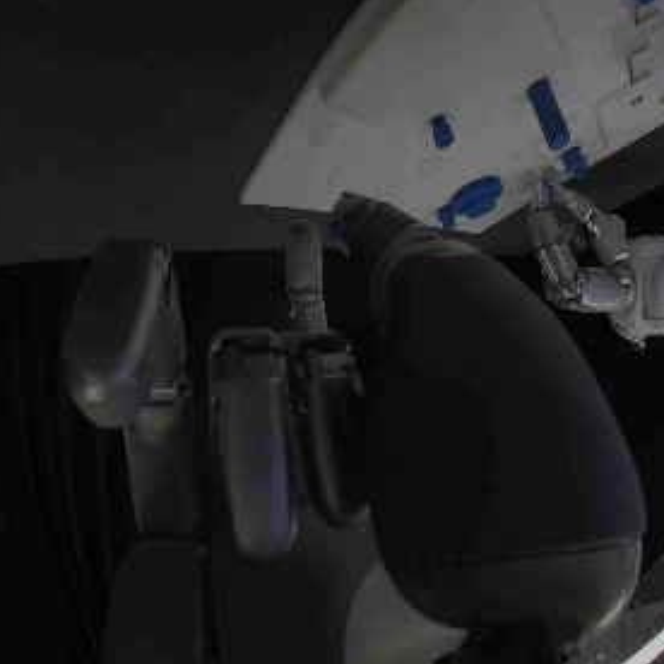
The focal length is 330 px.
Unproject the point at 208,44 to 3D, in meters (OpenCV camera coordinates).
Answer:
(-0.062, -0.106, 0.123)

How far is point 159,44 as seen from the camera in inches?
4.50

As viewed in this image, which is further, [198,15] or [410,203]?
[410,203]

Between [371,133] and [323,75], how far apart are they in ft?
0.210

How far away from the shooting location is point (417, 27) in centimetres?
11.5

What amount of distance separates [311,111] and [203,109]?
0.063 metres

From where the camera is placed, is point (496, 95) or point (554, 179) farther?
point (554, 179)

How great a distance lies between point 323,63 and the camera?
142mm

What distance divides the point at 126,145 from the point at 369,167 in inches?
6.89

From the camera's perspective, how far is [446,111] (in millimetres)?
174

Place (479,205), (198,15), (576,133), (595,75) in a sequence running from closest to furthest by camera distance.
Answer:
(198,15) < (595,75) < (576,133) < (479,205)

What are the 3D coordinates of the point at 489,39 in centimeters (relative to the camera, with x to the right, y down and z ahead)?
(7.7, -12.0, 12.4)

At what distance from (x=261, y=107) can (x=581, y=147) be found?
0.324 meters

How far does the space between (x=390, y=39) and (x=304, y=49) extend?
0.152 feet

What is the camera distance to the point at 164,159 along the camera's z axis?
0.183 meters

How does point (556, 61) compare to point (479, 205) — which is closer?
point (556, 61)

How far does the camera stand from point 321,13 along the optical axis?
122 mm

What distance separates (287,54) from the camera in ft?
0.458

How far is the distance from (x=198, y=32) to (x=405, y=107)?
0.382 ft

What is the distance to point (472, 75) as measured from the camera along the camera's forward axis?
0.147 metres

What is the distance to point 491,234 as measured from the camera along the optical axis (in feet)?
1.687

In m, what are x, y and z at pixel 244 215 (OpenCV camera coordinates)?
(-0.079, -0.081, 0.273)

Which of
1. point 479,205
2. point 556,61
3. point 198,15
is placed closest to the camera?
point 198,15
